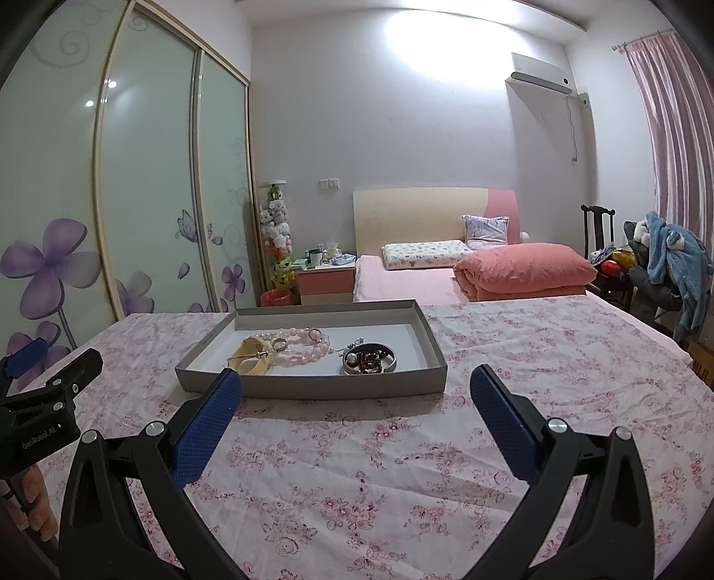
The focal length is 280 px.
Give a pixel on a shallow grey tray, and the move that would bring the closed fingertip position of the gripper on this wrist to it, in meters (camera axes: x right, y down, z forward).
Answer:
[313, 387], offset (-0.047, 0.065, 0.143)

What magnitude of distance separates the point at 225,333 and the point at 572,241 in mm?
3093

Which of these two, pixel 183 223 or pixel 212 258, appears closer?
pixel 183 223

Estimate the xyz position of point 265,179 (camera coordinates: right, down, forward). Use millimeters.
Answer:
(-809, -975, 2205)

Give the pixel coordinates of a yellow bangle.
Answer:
[255, 355]

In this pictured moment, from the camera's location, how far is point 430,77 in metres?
1.86

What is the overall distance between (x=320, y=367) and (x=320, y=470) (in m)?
0.16

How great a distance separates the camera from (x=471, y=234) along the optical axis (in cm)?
208.9

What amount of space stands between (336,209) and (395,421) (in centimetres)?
218.7

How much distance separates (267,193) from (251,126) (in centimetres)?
70.7

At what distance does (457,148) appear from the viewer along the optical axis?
205.4 cm

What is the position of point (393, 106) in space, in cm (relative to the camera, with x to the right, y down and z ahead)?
(31.3, -157.3, 197.7)

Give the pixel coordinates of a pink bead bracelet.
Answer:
(308, 344)

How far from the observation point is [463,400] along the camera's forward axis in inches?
10.09

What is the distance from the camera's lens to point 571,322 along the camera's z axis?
1.233 feet

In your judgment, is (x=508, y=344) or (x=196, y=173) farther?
(x=196, y=173)

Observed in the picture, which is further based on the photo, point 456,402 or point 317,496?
point 456,402

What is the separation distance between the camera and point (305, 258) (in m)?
2.29

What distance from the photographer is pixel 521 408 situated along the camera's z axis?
0.07m

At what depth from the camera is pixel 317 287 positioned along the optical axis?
210.0cm

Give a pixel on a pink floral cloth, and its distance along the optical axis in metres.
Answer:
(536, 379), 0.264 metres
